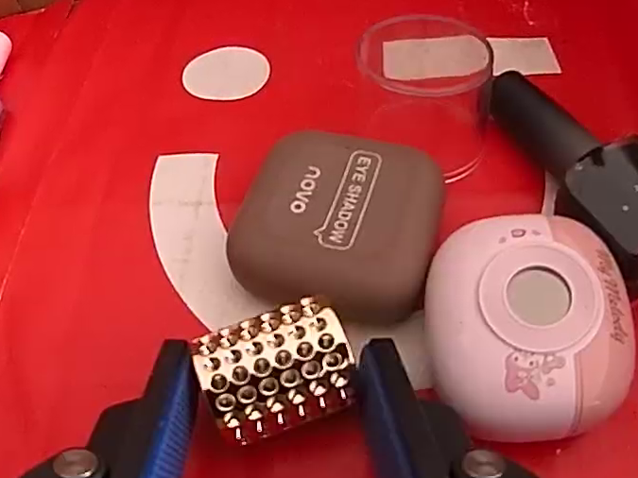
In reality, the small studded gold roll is 0.031 metres wide.
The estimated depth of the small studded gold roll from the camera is 0.111 metres.
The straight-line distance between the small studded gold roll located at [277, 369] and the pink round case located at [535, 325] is 0.052 metres.
